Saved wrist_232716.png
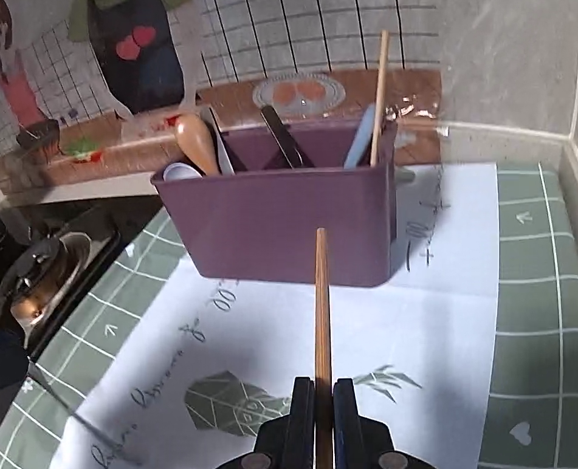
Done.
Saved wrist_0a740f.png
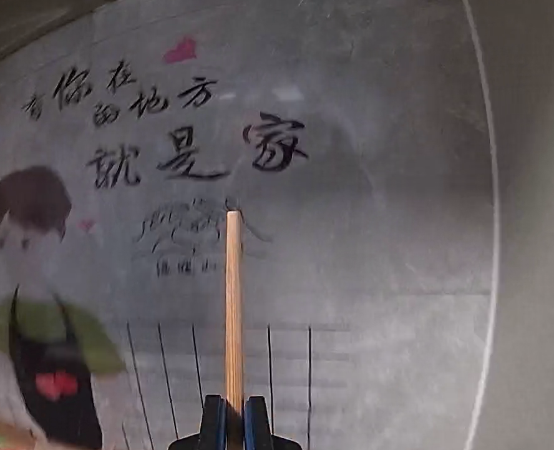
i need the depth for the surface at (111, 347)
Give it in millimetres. 408 mm.
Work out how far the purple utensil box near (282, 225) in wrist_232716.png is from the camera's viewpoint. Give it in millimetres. 276 mm.
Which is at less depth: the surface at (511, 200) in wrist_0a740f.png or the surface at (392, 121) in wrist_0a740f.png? The surface at (511, 200) in wrist_0a740f.png.
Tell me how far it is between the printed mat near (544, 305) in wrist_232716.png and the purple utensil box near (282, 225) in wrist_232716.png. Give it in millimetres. 203 mm.
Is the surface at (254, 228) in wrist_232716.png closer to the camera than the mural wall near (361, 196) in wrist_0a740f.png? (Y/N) Y.
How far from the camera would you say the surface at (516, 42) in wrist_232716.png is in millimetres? 284 mm.
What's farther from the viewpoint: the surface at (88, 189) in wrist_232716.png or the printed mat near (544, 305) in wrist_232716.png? The surface at (88, 189) in wrist_232716.png.
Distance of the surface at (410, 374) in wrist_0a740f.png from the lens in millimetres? 347 mm.
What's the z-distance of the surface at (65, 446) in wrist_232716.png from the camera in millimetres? 231 mm.
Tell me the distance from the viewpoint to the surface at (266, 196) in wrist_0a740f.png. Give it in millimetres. 359 mm.
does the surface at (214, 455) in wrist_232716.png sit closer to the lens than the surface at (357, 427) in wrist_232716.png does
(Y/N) N.
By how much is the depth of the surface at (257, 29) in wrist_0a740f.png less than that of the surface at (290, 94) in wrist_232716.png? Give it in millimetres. 88 mm.
